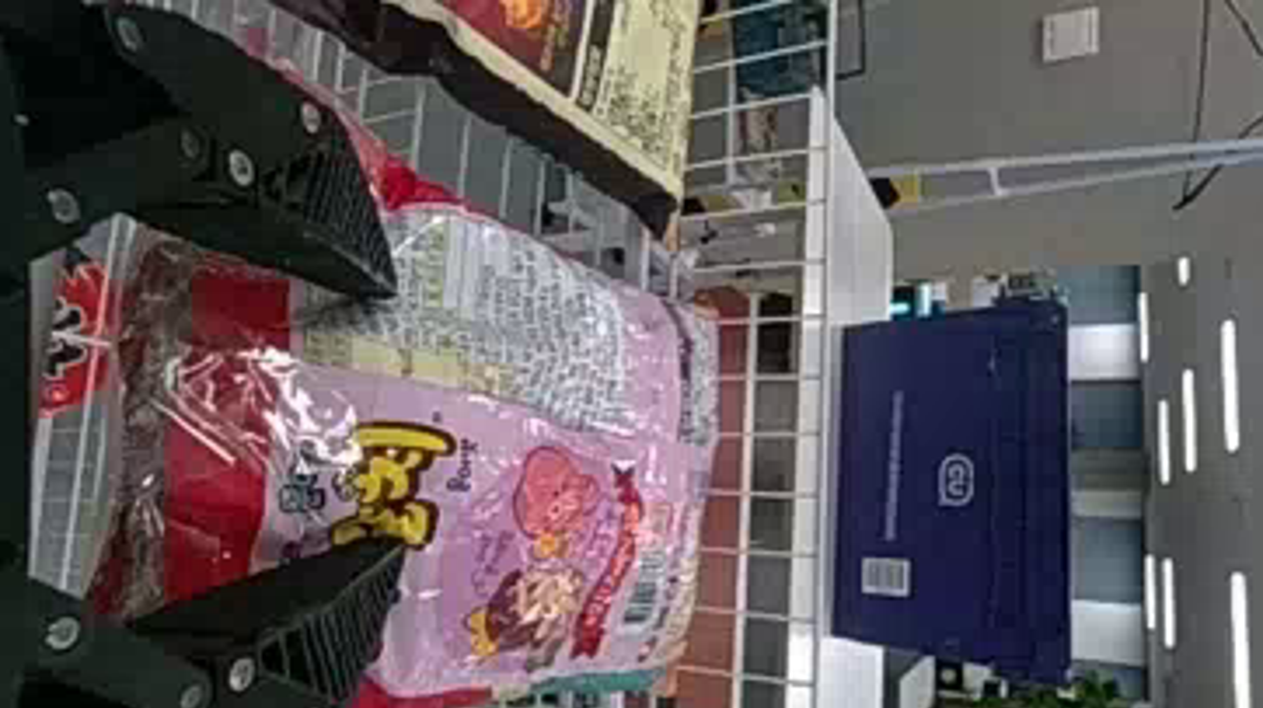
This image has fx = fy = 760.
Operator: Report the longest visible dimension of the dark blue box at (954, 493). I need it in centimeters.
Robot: 49.7 centimetres
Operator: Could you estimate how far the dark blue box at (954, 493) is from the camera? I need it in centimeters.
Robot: 109.9 centimetres
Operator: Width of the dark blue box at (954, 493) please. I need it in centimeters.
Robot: 32.1 centimetres
